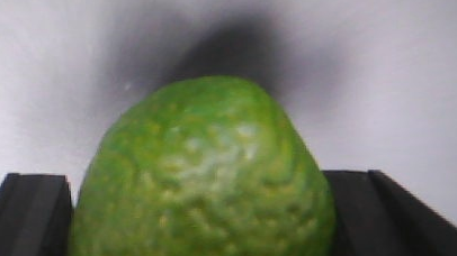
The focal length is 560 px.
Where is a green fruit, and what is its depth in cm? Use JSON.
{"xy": [202, 229], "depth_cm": 9.1}
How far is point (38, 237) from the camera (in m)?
0.09
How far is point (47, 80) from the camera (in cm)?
17.0
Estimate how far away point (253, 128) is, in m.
0.10
